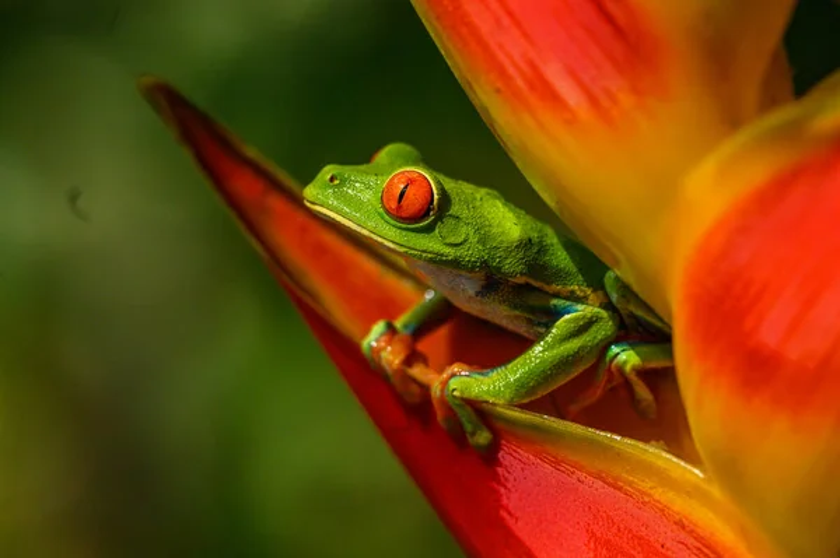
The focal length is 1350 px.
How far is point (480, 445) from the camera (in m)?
0.165
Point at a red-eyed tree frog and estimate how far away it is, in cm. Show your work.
Location: (492, 287)
Opposite edges: (321, 172), (654, 402)
Size in the image = sqrt((654 - 321)**2 + (402 - 172)**2) = 405 px
True size ~ 5.6 cm
Distance from the camera = focal length * true size / size in the image = 1350 * 5.6 / 405 = 18.7 cm
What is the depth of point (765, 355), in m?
0.138
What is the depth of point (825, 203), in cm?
13.7
